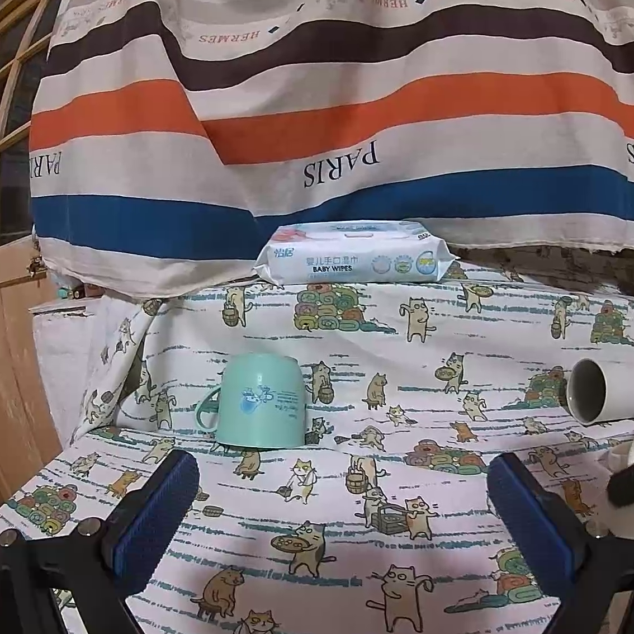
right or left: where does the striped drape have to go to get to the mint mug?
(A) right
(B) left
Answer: B
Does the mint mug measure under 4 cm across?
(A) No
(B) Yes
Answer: A
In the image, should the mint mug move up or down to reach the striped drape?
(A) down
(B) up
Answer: B
